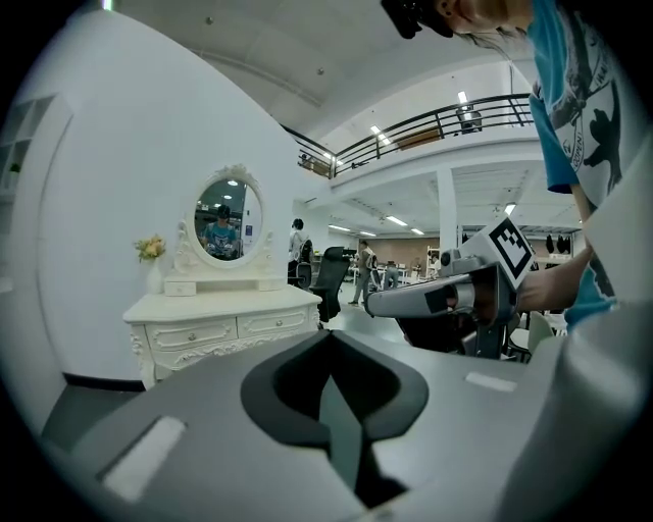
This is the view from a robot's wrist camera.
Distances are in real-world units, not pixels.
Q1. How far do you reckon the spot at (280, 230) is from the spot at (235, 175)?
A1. approx. 0.50 metres

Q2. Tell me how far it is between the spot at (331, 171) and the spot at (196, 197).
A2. approx. 3.36 metres

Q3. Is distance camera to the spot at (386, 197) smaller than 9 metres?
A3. yes

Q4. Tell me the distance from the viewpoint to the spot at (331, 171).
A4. approx. 3.46 metres

